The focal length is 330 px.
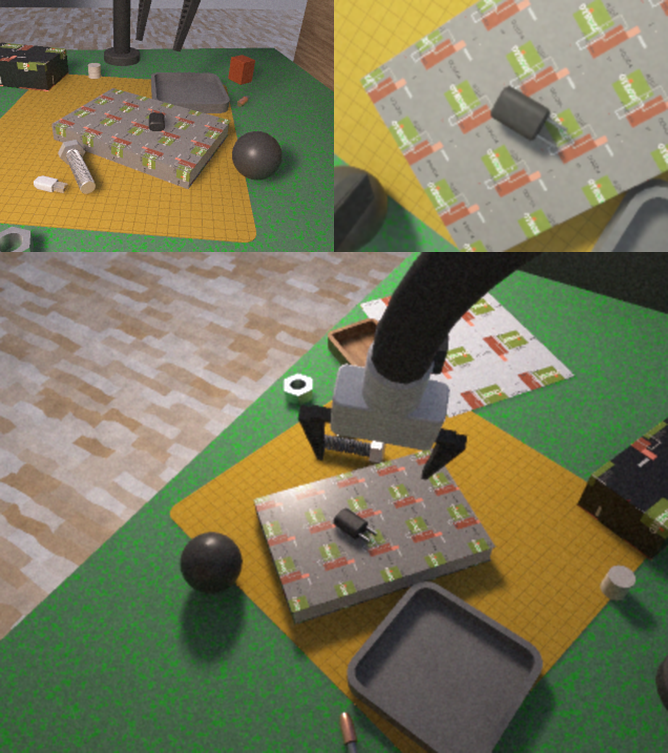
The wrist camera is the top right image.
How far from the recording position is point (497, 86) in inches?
9.05

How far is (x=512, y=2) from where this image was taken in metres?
0.219

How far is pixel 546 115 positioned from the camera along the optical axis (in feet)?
0.686

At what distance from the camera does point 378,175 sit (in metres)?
0.298

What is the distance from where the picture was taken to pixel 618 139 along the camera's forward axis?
8.36 inches
